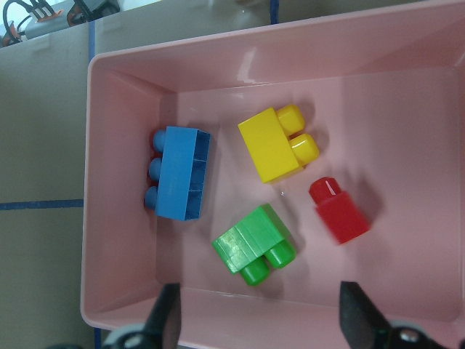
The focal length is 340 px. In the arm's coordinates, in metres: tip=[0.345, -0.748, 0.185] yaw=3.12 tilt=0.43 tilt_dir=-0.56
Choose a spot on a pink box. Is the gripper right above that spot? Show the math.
Pink box: at (373, 78)
Going straight down, the gripper lands at: (315, 254)
Offset right in the picture ≈ 0.063 m
Offset up in the picture ≈ 0.163 m
Picture right, in the arm's axes = (cos(yaw), sin(yaw)) = (cos(3.12), sin(3.12)) = (-1.000, 0.022)
Picture up, in the arm's axes = (-sin(yaw), cos(yaw)) = (-0.022, -1.000)
Move = offset right × picture right + offset up × picture up = 0.063 × (-1.000, 0.022) + 0.163 × (-0.022, -1.000) = (-0.067, -0.162) m
New position = tip + move = (0.345, -0.748) + (-0.067, -0.162) = (0.278, -0.910) m
Length of the move = √((-0.067)² + (-0.162)²) = 0.175 m
Lined up (within 0.02 m)? 0.175 ≥ 0.02, so no
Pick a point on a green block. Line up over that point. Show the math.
Green block: at (256, 240)
Going straight down, the gripper lands at: (315, 254)
Offset right in the picture ≈ -0.048 m
Offset up in the picture ≈ 0.016 m
Picture right, in the arm's axes = (cos(yaw), sin(yaw)) = (cos(3.12), sin(3.12)) = (-1.000, 0.022)
Picture up, in the arm's axes = (-sin(yaw), cos(yaw)) = (-0.022, -1.000)
Move = offset right × picture right + offset up × picture up = -0.048 × (-1.000, 0.022) + 0.016 × (-0.022, -1.000) = (0.048, -0.017) m
New position = tip + move = (0.345, -0.748) + (0.048, -0.017) = (0.393, -0.765) m
Length of the move = √(0.048² + (-0.017)²) = 0.051 m
Lined up to begin with (within 0.02 m)? 0.051 ≥ 0.02, so no
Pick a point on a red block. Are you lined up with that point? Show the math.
Red block: at (336, 209)
Going straight down, the gripper lands at: (315, 254)
Offset right in the picture ≈ 0.026 m
Offset up in the picture ≈ 0.043 m
Picture right, in the arm's axes = (cos(yaw), sin(yaw)) = (cos(3.12), sin(3.12)) = (-1.000, 0.022)
Picture up, in the arm's axes = (-sin(yaw), cos(yaw)) = (-0.022, -1.000)
Move = offset right × picture right + offset up × picture up = 0.026 × (-1.000, 0.022) + 0.043 × (-0.022, -1.000) = (-0.027, -0.042) m
New position = tip + move = (0.345, -0.748) + (-0.027, -0.042) = (0.318, -0.790) m
Length of the move = √((-0.027)² + (-0.042)²) = 0.050 m
Lined up (within 0.02 m)? 0.050 ≥ 0.02, so no
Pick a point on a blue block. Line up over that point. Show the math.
Blue block: at (179, 171)
Going straight down, the gripper lands at: (315, 254)
Offset right in the picture ≈ -0.128 m
Offset up in the picture ≈ 0.085 m
Picture right, in the arm's axes = (cos(yaw), sin(yaw)) = (cos(3.12), sin(3.12)) = (-1.000, 0.022)
Picture up, in the arm's axes = (-sin(yaw), cos(yaw)) = (-0.022, -1.000)
Move = offset right × picture right + offset up × picture up = -0.128 × (-1.000, 0.022) + 0.085 × (-0.022, -1.000) = (0.126, -0.088) m
New position = tip + move = (0.345, -0.748) + (0.126, -0.088) = (0.471, -0.836) m
Length of the move = √(0.126² + (-0.088)²) = 0.154 m
Lined up to begin with (within 0.02 m)? 0.154 ≥ 0.02, so no
